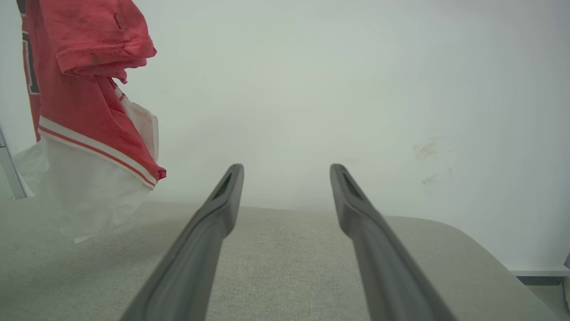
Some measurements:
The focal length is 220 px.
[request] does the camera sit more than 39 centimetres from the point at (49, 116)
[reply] No.
